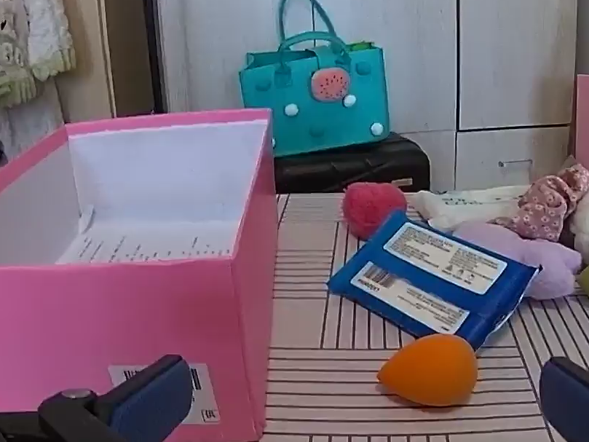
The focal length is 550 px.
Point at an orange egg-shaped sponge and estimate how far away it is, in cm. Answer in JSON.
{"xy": [432, 371], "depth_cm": 27.8}
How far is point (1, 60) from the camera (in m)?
0.892
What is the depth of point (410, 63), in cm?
124.6
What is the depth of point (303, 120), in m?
1.073
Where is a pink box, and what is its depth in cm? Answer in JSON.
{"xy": [124, 243], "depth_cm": 46.1}
